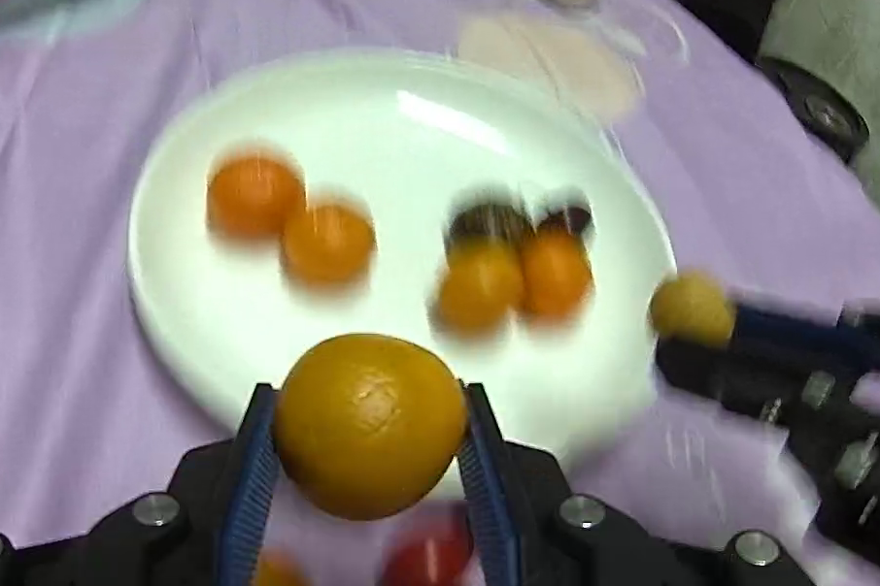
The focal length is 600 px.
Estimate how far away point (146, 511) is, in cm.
7.5
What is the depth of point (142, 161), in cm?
31.7
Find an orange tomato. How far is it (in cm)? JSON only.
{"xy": [482, 284], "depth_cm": 23.7}
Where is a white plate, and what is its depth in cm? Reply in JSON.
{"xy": [395, 131], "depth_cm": 34.2}
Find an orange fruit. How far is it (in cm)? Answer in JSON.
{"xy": [250, 197], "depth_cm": 25.8}
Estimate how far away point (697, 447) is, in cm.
23.3
